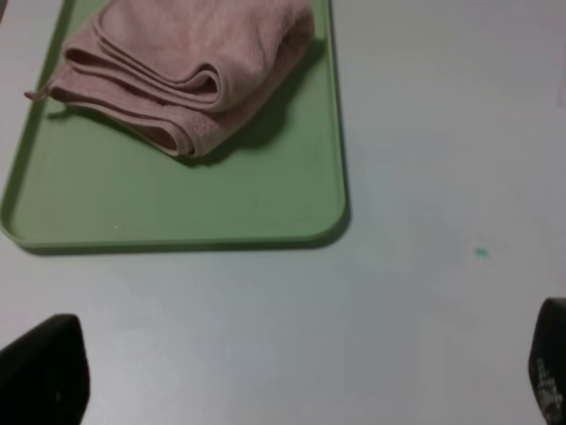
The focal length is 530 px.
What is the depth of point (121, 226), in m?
0.389
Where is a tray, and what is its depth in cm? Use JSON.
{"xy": [91, 189], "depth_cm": 40.7}
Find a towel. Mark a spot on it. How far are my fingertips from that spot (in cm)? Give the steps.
Where the fingertips would meet: at (301, 346), depth: about 12.4 cm
Towel: at (181, 71), depth: about 40.1 cm
Forward = object depth - fingertip depth = 40.1 - 12.4 = 27.7 cm
Right of the fingertips: about -8.2 cm
Down from the fingertips: about -13.8 cm
Straight-line distance = sqrt(forward^2 + right^2 + down^2) = sqrt(27.7^2 + (-8.2)^2 + (-13.8)^2) = 32.0 cm
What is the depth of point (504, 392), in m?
0.106
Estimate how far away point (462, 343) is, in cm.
34.1
